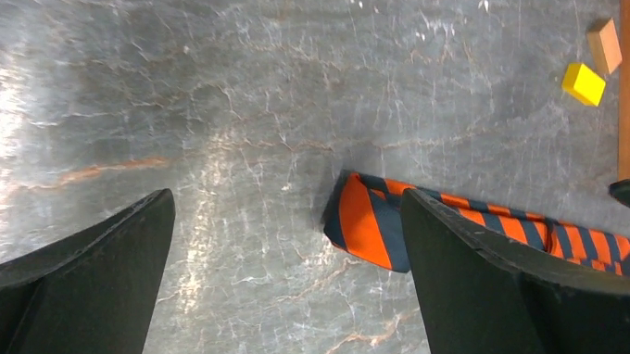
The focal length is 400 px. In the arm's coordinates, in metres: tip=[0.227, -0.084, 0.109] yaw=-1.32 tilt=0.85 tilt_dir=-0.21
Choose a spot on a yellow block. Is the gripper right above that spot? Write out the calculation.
Yellow block: at (584, 84)
Going straight down, the gripper lands at: (211, 156)
Gap right in the image ≈ 0.359 m
Gap up in the image ≈ 0.041 m
Image right, in the arm's axes = (cos(yaw), sin(yaw)) = (cos(-1.32), sin(-1.32)) = (0.248, -0.969)
Image up, in the arm's axes = (-sin(yaw), cos(yaw)) = (0.969, 0.248)
Move = gap right × image right + gap up × image up = 0.359 × (0.248, -0.969) + 0.041 × (0.969, 0.248) = (0.129, -0.338) m
New position = tip + move = (0.227, -0.084) + (0.129, -0.338) = (0.356, -0.422) m
Length of the move = √(0.129² + (-0.338)²) = 0.362 m
Lined up (within 0.02 m)? 0.362 ≥ 0.02, so no
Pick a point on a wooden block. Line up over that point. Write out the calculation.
Wooden block: at (603, 38)
Going straight down, the gripper lands at: (211, 156)
Gap right in the image ≈ 0.382 m
Gap up in the image ≈ 0.085 m
Image right, in the arm's axes = (cos(yaw), sin(yaw)) = (cos(-1.32), sin(-1.32)) = (0.248, -0.969)
Image up, in the arm's axes = (-sin(yaw), cos(yaw)) = (0.969, 0.248)
Move = gap right × image right + gap up × image up = 0.382 × (0.248, -0.969) + 0.085 × (0.969, 0.248) = (0.177, -0.349) m
New position = tip + move = (0.227, -0.084) + (0.177, -0.349) = (0.404, -0.433) m
Length of the move = √(0.177² + (-0.349)²) = 0.391 m
Already lined up (within 0.02 m)? 0.391 ≥ 0.02, so no
